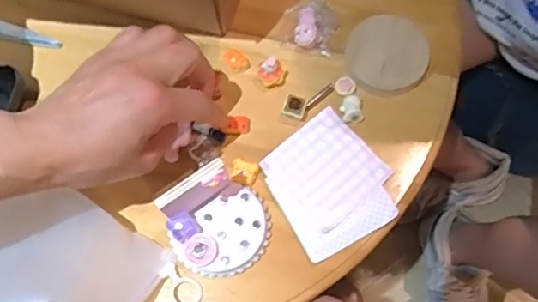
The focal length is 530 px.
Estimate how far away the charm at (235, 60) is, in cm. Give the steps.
Endpoints: (221, 60), (248, 60)
Physical size ≈ 2.3 cm
Apparent size = 248 - 221 = 27 px
Depth = focal length × physical size / apparent size = 530 × 2.3 / 27 = 45.1 cm
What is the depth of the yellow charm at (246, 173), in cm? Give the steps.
Endpoints: (229, 167), (258, 176)
Physical size ≈ 2.4 cm
Apparent size = √((258 - 229)² + (176 - 167)²) = 30 px
Depth = focal length × physical size / apparent size = 530 × 2.4 / 30 = 42.4 cm
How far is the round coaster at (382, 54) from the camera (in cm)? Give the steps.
Endpoints: (345, 54), (429, 54)
Physical size ≈ 7.3 cm
Apparent size = 429 - 345 = 84 px
Depth = focal length × physical size / apparent size = 530 × 7.3 / 84 = 46.1 cm
